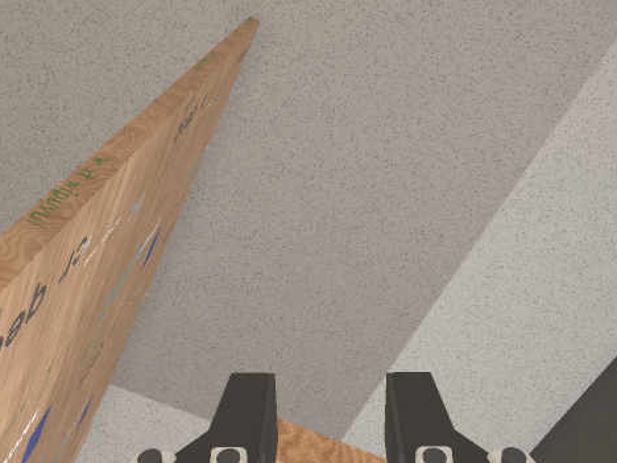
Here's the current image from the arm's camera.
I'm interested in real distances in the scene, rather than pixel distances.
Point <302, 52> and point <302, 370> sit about 0.74 meters from each other.
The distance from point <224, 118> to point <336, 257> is 0.37 meters.
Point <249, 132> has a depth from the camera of 1.13 meters.
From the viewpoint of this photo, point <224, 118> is 1.12 meters away.
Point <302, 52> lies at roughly 1.05 meters from the camera.
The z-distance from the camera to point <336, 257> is 1.25 meters.
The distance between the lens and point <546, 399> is 1.40 meters.
